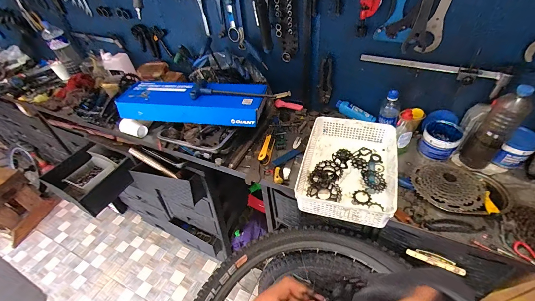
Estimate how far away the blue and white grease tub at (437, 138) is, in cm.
83.2
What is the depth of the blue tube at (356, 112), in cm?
96.7
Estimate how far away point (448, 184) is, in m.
0.709
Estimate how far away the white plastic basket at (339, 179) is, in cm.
76.8
